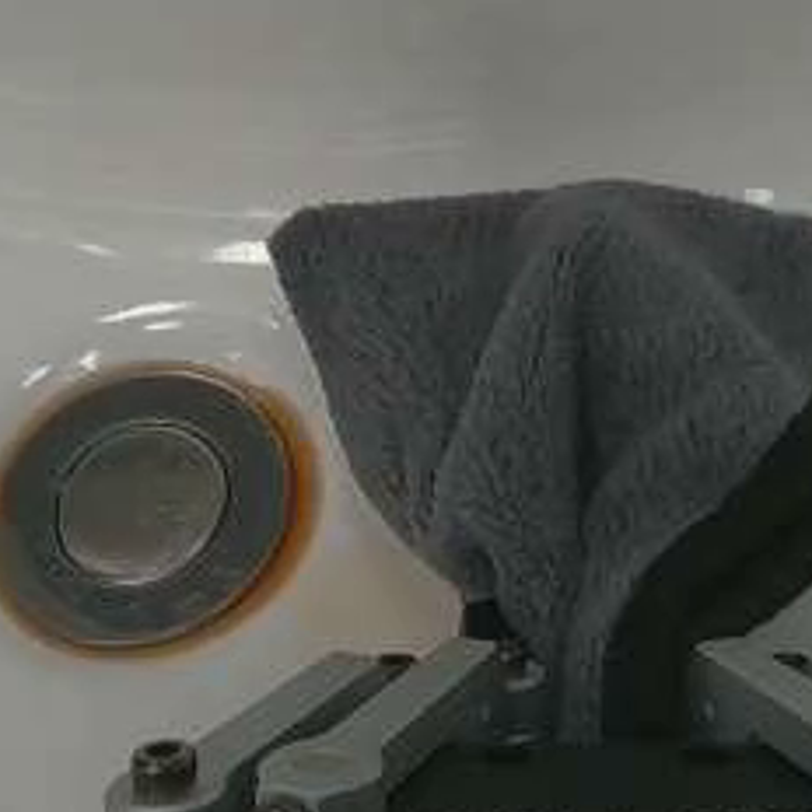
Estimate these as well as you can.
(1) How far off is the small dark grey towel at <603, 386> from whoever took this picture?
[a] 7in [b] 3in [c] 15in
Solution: a
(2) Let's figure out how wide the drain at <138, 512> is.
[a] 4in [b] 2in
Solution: b
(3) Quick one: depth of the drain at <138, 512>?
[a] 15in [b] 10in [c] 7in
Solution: b
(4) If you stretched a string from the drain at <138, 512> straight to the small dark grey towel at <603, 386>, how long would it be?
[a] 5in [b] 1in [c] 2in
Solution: a
